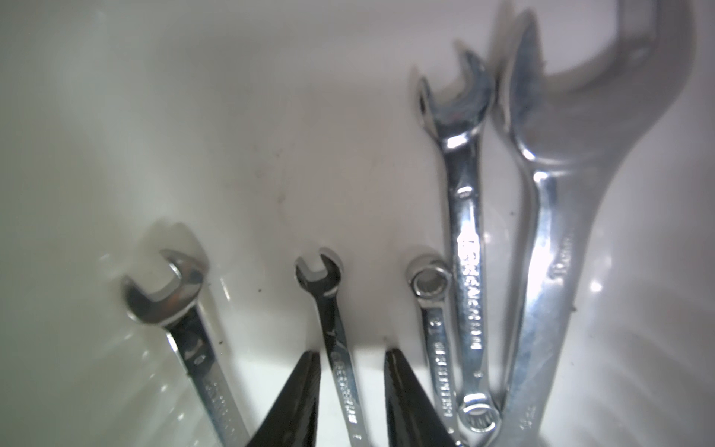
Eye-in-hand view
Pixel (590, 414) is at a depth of 0.090 m.
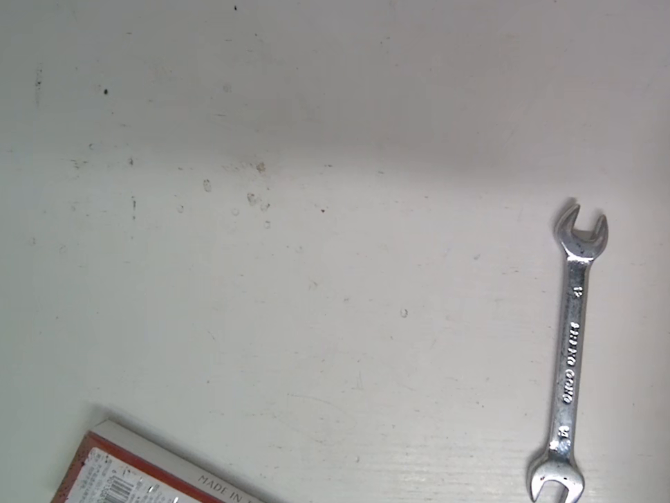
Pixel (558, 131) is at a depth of 0.219 m.
